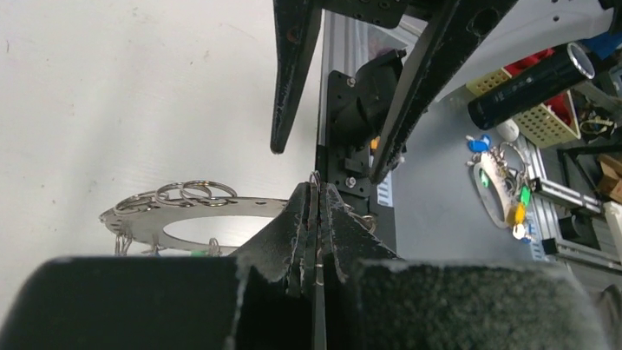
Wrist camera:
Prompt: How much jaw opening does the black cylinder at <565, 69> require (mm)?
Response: 62

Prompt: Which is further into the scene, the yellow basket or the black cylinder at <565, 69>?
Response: yellow basket

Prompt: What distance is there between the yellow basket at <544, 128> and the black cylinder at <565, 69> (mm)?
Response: 231

